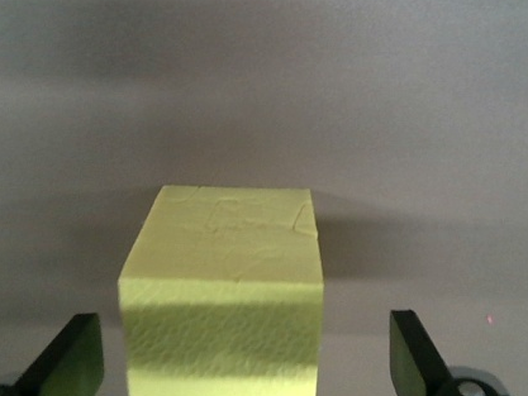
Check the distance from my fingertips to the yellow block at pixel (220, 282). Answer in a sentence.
The straight-line distance between the gripper tips and the yellow block at pixel (220, 282) is 3.3 centimeters.
